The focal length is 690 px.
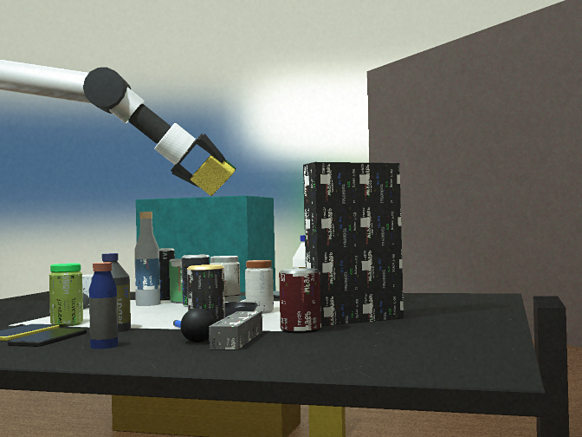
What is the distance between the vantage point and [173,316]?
4.887 feet

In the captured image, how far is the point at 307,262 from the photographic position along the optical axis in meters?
1.33

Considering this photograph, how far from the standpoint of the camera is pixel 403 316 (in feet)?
4.44

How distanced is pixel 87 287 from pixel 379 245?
31.51 inches

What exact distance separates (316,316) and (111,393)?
0.41m

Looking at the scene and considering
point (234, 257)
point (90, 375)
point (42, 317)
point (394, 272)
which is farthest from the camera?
point (234, 257)

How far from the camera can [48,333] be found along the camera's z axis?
1242 mm

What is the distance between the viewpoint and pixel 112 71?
143.9cm

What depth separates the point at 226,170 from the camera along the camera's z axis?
1.50m

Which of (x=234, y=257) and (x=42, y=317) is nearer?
(x=42, y=317)

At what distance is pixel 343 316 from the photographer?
4.278 feet

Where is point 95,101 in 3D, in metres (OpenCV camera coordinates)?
(-0.406, -0.244, 1.438)

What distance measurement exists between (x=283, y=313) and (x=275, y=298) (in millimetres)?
553

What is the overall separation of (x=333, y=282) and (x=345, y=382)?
0.47m

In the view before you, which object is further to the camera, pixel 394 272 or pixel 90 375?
pixel 394 272

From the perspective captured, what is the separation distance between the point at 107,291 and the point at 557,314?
1.94 metres

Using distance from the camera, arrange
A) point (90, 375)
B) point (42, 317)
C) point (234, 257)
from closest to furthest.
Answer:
point (90, 375), point (42, 317), point (234, 257)

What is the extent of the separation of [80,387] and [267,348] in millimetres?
283

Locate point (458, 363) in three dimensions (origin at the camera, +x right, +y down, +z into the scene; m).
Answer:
(0.227, 0.196, 0.923)

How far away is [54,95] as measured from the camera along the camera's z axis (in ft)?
4.87

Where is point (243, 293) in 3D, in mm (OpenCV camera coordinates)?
(-132, 210, 1928)

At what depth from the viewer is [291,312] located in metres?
1.21
